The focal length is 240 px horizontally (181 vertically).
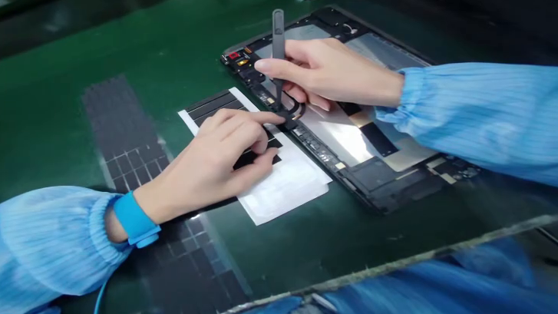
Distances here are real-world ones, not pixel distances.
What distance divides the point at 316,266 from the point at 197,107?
0.20 meters

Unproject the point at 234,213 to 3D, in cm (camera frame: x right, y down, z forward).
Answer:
(-4.0, 6.2, 21.9)

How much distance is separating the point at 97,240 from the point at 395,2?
1.322 feet

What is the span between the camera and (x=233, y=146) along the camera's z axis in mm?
169

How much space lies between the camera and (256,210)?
211mm

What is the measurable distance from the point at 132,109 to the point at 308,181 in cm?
21.9

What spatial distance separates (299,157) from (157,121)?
15.9cm

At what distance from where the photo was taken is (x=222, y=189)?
0.614ft

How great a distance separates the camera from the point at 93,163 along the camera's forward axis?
22.9 centimetres

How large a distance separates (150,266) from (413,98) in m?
0.26

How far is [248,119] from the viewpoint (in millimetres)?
175

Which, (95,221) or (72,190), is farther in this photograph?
(72,190)

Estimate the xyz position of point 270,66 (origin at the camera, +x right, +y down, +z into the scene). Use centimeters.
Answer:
(-0.5, -9.8, 18.5)

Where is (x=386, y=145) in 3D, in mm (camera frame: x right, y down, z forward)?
(82, -15, 215)

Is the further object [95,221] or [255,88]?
[255,88]

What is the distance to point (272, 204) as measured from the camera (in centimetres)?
21.3

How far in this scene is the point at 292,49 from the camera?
185 millimetres

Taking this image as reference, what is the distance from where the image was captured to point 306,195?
21.7 centimetres

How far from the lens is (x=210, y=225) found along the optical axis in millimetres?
216

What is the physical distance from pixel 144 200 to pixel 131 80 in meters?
0.20
